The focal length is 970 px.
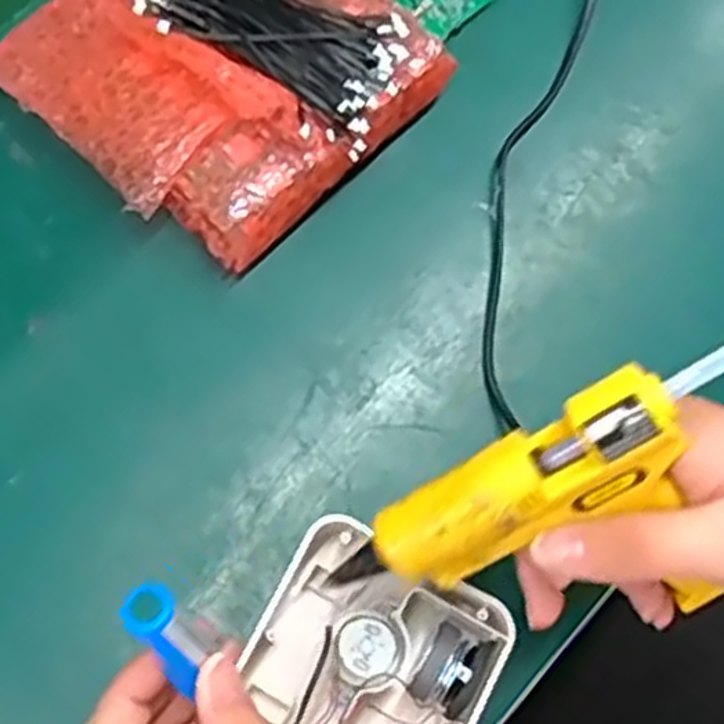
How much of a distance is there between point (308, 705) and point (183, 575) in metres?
0.087

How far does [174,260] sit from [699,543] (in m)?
0.288

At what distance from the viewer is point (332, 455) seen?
48.1 cm

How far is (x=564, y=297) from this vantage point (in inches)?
20.49

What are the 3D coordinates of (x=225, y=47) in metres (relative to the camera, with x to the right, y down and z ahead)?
(-0.069, -0.157, 0.484)

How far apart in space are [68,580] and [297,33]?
0.293 m

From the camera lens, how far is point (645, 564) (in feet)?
1.176

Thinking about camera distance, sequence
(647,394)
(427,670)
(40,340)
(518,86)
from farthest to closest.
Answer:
(518,86)
(40,340)
(427,670)
(647,394)

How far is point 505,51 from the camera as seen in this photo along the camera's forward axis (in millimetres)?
564

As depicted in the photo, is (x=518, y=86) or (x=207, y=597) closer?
(x=207, y=597)

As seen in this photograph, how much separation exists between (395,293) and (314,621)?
17.3cm

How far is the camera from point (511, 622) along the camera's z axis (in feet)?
1.379

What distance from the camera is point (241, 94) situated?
1.541 feet

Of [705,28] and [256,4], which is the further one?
[705,28]

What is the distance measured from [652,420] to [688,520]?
0.139ft

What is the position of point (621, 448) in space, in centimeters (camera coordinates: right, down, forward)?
(8.7, 3.0, 34.2)

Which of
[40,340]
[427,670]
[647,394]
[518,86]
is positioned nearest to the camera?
[647,394]

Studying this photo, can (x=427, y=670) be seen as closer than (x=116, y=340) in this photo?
Yes

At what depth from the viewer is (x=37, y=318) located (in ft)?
1.600

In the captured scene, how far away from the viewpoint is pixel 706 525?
0.352 meters

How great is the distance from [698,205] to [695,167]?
0.072 ft

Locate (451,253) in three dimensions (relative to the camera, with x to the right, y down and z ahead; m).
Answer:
(0.046, -0.058, 0.526)

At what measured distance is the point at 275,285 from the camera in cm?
50.9
